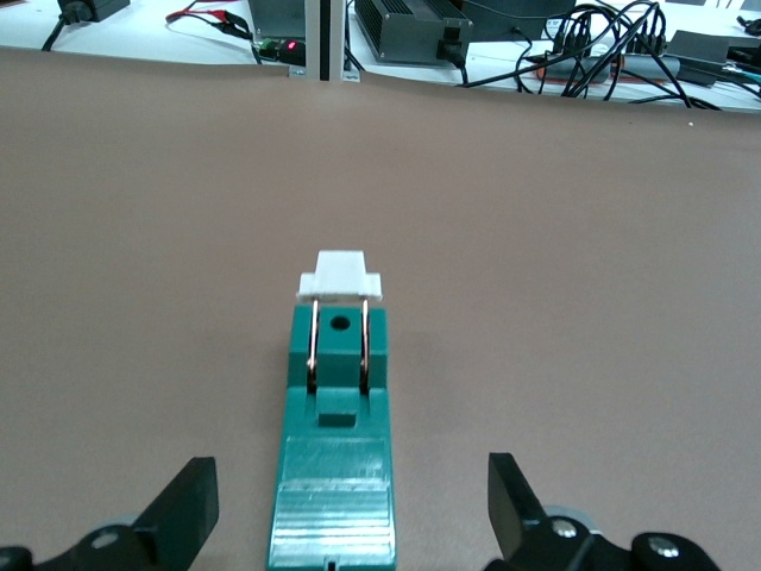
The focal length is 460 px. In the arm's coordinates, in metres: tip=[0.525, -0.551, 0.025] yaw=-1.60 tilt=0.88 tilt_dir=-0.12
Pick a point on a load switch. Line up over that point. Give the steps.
Load switch: pixel (337, 452)
Going straight down, the gripper lands at: (354, 469)
Offset right in the image: about -0.007 m
Offset up in the image: about 0.007 m
Image right, in the arm's axes = (cos(yaw), sin(yaw)) = (cos(-1.60), sin(-1.60)) = (-0.029, -1.000)
Image up, in the arm's axes = (-sin(yaw), cos(yaw)) = (1.000, -0.029)
Move = offset right * image right + offset up * image up = -0.007 * (-0.029, -1.000) + 0.007 * (1.000, -0.029) = (0.007, 0.007) m
Goal = tip + move = (0.525, -0.551) + (0.007, 0.007) = (0.532, -0.544) m
Length of the move = sqrt(0.007^2 + 0.007^2) = 0.010 m
Lined up before moving (within 0.02 m)? 0.010 < 0.02, so yes
